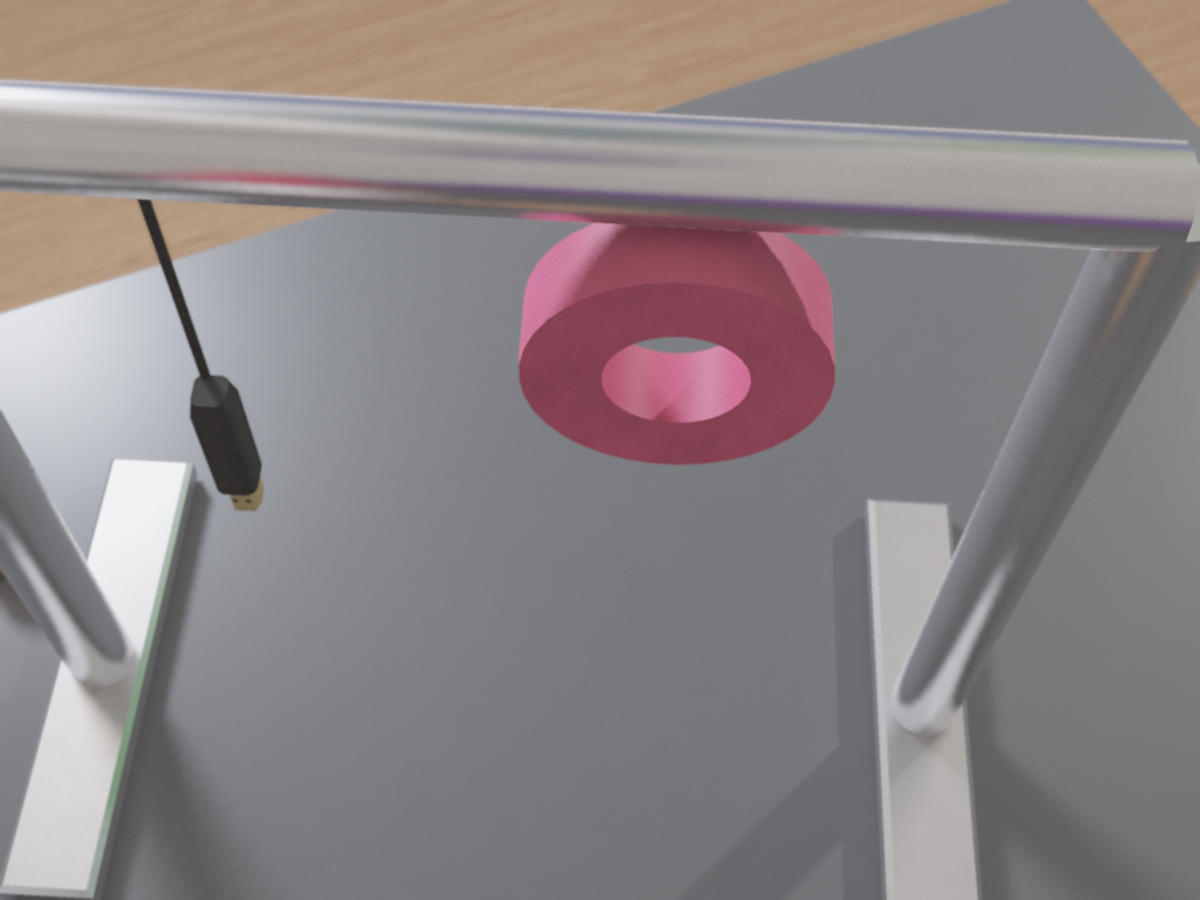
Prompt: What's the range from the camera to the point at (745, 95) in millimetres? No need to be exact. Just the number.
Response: 679

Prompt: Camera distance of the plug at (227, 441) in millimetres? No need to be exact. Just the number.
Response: 374

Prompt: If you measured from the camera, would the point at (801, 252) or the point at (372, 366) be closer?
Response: point at (801, 252)

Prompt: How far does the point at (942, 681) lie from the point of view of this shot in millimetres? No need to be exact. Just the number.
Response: 471

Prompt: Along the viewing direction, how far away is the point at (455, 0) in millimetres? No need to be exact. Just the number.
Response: 1844

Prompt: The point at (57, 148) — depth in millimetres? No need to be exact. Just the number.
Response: 292

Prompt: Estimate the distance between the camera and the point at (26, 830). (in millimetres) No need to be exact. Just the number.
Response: 484

